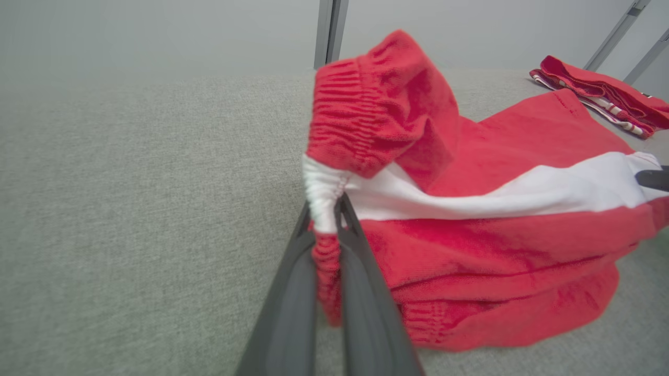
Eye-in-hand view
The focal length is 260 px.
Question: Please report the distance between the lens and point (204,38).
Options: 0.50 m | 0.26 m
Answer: 0.50 m

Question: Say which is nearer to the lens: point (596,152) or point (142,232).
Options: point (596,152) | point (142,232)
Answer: point (142,232)

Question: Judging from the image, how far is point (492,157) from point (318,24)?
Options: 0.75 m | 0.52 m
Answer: 0.52 m

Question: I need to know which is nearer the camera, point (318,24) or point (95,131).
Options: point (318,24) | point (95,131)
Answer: point (95,131)

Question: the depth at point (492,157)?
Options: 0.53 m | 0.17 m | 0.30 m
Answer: 0.17 m

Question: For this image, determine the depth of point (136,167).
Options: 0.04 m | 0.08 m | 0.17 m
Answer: 0.17 m

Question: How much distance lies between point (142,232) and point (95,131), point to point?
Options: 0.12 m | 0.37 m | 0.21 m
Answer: 0.12 m

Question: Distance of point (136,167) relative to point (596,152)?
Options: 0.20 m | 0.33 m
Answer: 0.33 m

